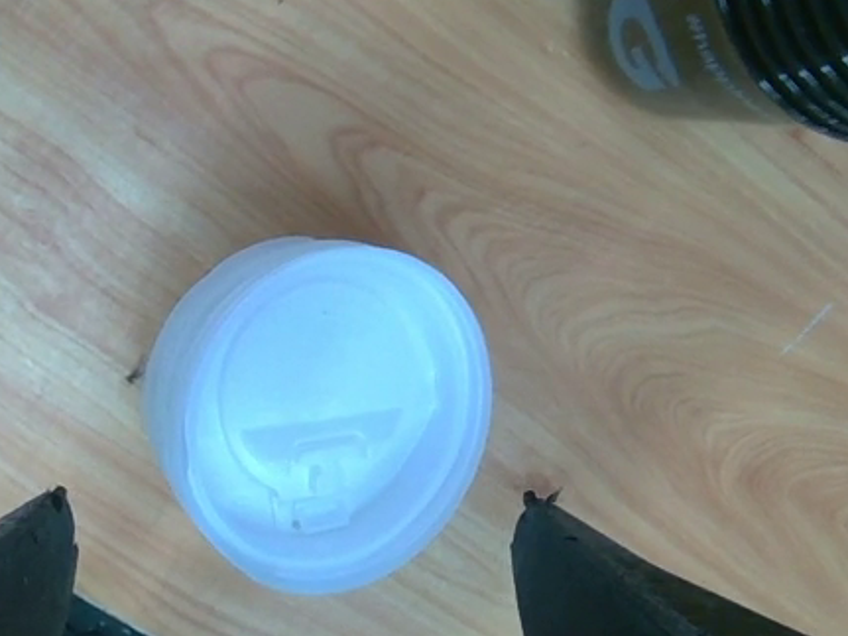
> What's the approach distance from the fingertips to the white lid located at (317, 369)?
approx. 69 mm
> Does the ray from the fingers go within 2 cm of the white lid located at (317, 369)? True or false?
false
